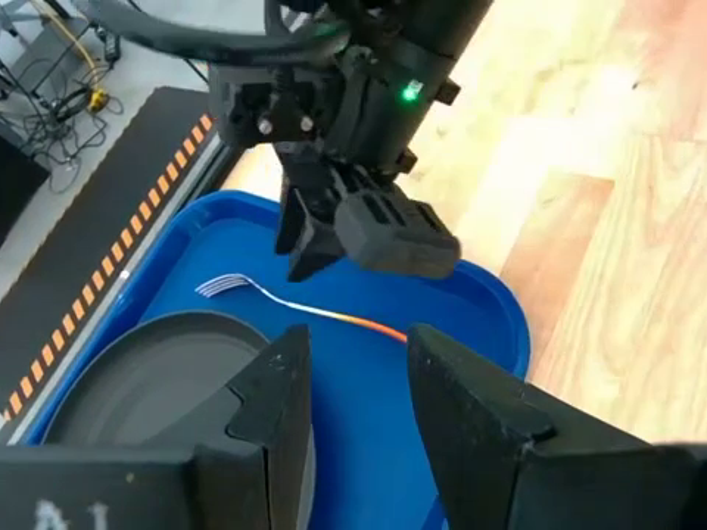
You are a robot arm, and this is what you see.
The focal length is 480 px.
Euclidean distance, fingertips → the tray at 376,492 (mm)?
249 mm
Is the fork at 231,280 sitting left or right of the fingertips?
left
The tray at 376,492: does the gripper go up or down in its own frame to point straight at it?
down
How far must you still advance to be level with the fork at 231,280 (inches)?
12.8 in
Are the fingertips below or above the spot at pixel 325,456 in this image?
above
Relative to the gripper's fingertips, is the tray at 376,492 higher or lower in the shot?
lower
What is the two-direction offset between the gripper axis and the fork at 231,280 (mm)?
left 91 mm / down 108 mm
